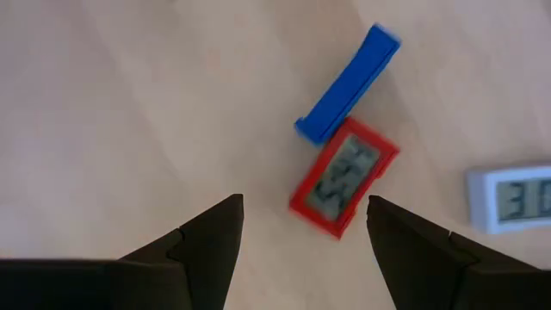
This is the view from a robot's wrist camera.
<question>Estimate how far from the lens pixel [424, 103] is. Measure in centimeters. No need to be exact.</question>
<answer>17 cm</answer>
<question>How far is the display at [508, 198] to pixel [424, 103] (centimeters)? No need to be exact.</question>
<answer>7 cm</answer>
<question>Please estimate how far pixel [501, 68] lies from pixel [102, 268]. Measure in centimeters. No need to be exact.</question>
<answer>21 cm</answer>
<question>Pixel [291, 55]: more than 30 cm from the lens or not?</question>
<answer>nope</answer>
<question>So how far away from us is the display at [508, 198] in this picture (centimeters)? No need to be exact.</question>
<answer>15 cm</answer>
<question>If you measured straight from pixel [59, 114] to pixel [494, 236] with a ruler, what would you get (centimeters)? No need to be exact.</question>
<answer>28 cm</answer>
